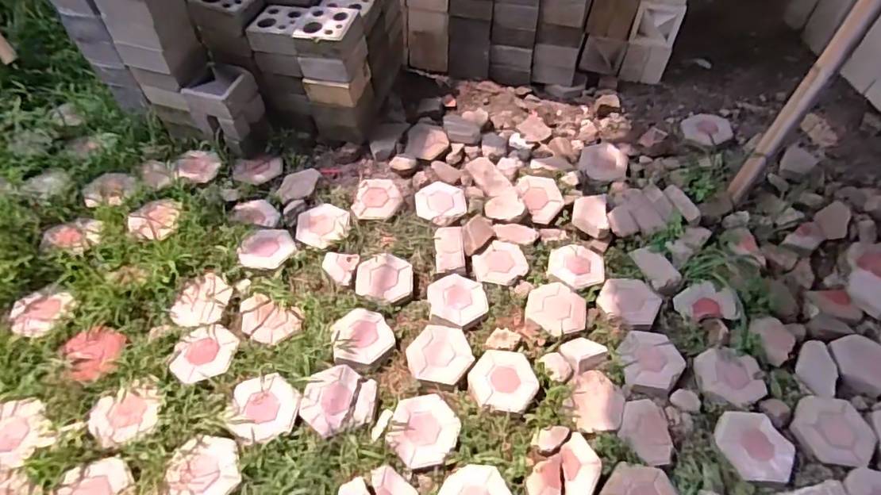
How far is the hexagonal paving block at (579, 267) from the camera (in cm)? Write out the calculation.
Endpoints: (547, 268), (605, 268)
Physical span ≈ 21.1 cm
Apparent span = 605 - 547 = 58 px
Focal length ≈ 510 px
Depth = focal length × physical span / apparent span = 510 × 21.1 / 58 = 185.5 cm
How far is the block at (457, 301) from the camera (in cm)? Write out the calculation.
Endpoints: (427, 301), (488, 301)
Physical span ≈ 21.2 cm
Apparent span = 488 - 427 = 61 px
Depth = focal length × physical span / apparent span = 510 × 21.2 / 61 = 177.2 cm
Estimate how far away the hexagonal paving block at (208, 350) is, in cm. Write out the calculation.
Endpoints: (173, 351), (236, 351)
Physical span ≈ 19.5 cm
Apparent span = 236 - 173 = 63 px
Depth = focal length × physical span / apparent span = 510 × 19.5 / 63 = 157.9 cm
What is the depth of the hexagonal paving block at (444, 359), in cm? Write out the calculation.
Endpoints: (405, 356), (474, 356)
Physical span ≈ 22.0 cm
Apparent span = 474 - 405 = 69 px
Depth = focal length × physical span / apparent span = 510 × 22.0 / 69 = 162.6 cm
